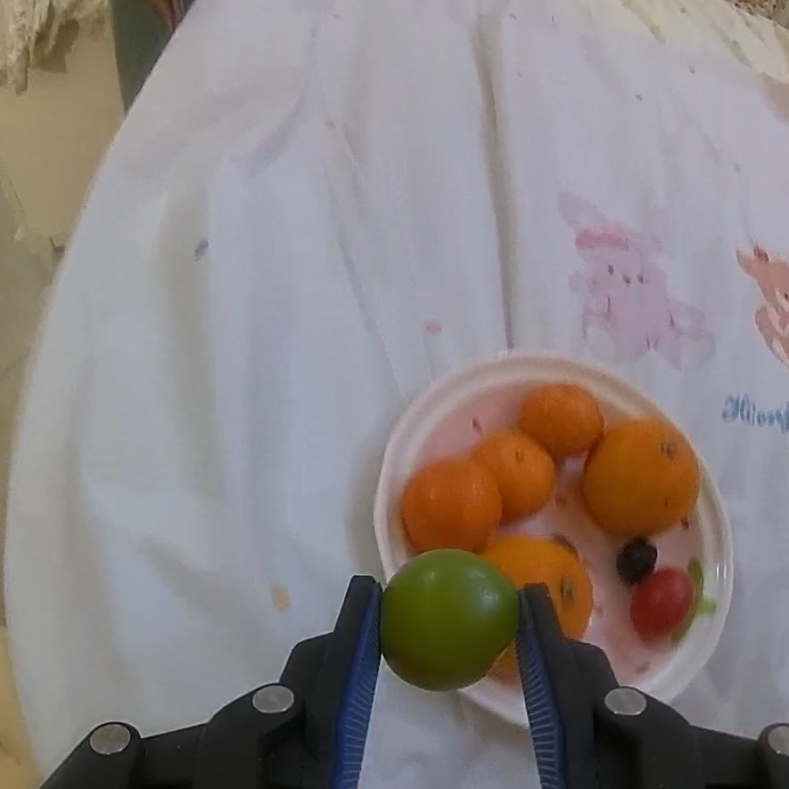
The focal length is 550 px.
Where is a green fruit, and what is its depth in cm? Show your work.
Position in the image: (450, 608)
Endpoints: (400, 677), (488, 562)
Size in the image = sqrt((488 - 400)^2 + (677 - 562)^2) = 145 px
True size ≈ 3.2 cm
Distance = focal length * true size / size in the image = 550 * 3.2 / 145 = 12.1 cm
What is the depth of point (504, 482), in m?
0.255
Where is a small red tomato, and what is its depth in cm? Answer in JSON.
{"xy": [663, 600], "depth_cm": 25.3}
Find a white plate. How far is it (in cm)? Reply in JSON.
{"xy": [480, 398], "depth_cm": 28.5}
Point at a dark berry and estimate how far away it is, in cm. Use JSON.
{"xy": [638, 555], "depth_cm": 27.0}
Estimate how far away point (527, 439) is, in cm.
26.8
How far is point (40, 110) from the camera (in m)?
0.477
